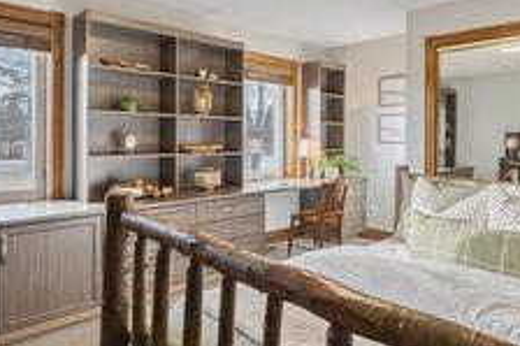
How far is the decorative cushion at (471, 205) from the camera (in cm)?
232.4
